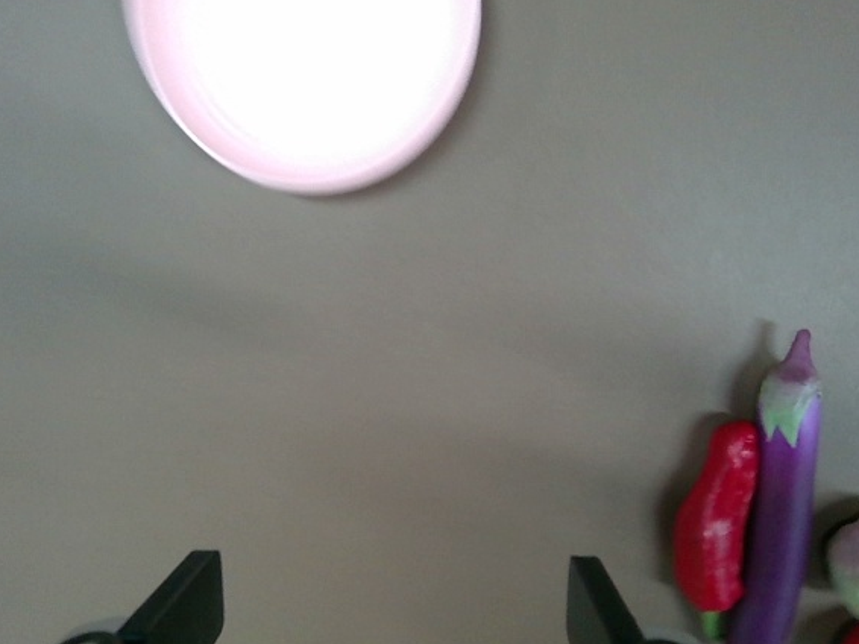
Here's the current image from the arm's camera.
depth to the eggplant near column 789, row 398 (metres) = 0.363
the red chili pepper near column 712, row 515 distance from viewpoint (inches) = 15.3
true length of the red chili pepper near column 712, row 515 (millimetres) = 134
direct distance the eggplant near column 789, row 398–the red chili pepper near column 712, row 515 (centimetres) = 9.1
